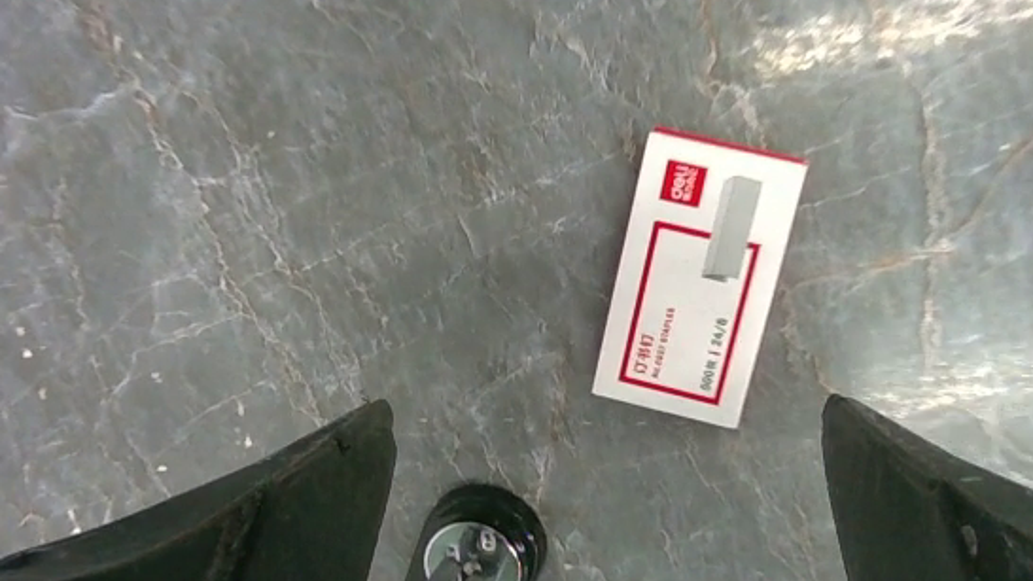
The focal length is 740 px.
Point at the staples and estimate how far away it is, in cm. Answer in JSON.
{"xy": [700, 277], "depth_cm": 18.6}
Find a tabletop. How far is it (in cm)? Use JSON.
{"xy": [284, 150], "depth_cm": 20.6}
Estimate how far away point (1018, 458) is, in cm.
19.4
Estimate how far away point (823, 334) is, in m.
0.195
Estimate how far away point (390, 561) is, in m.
0.229
